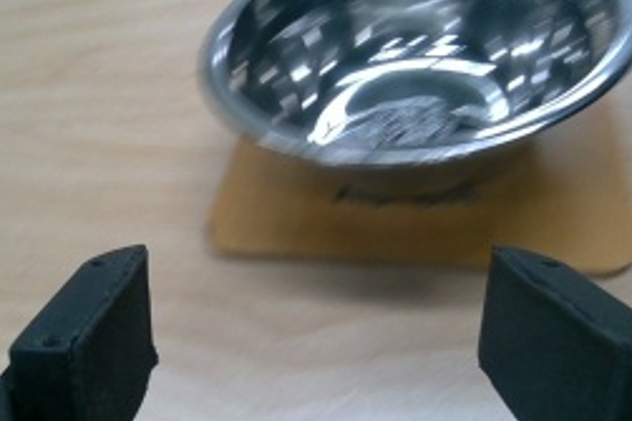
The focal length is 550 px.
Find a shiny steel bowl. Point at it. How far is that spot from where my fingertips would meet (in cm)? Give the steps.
Where the fingertips would meet: pixel (311, 283), depth ~ 11.2 cm
Shiny steel bowl: pixel (394, 59), depth ~ 21.6 cm
Ahead = object depth - fingertip depth = 21.6 - 11.2 = 10.4 cm
Right of the fingertips ~ 4.1 cm
Down from the fingertips ~ -8.2 cm
Straight-line distance = sqrt(ahead**2 + right**2 + down**2) = sqrt(10.4**2 + 4.1**2 + (-8.2)**2) = 13.9 cm
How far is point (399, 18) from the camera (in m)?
0.215
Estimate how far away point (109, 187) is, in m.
0.238
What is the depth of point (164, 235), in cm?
21.2
